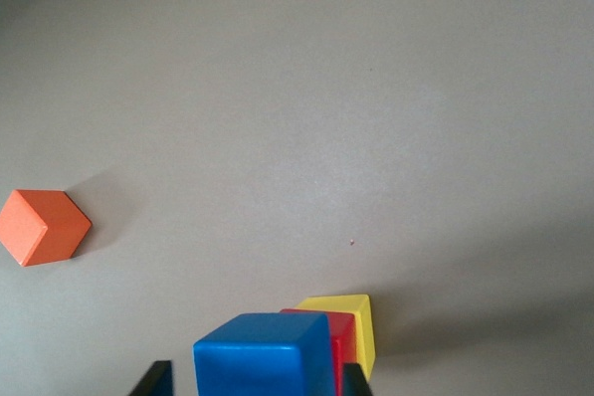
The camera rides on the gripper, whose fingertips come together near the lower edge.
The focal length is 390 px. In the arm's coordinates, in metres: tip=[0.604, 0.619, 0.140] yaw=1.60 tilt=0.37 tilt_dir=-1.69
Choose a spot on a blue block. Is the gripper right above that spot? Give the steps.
Blue block: at (263, 382)
Going straight down, the gripper lands at: (260, 380)
Offset right in the picture ~ 0.005 m
Offset up in the picture ~ 0.004 m
Picture right, in the arm's axes = (cos(yaw), sin(yaw)) = (cos(1.60), sin(1.60)) = (-0.029, 1.000)
Picture up, in the arm's axes = (-sin(yaw), cos(yaw)) = (-1.000, -0.029)
Move = offset right * picture right + offset up * picture up = 0.005 * (-0.029, 1.000) + 0.004 * (-1.000, -0.029) = (-0.004, 0.005) m
Goal = tip + move = (0.604, 0.619) + (-0.004, 0.005) = (0.600, 0.624) m
Distance to move = sqrt((-0.004)**2 + 0.005**2) = 0.006 m
Lined up (within 0.02 m)? 0.006 < 0.02, so yes
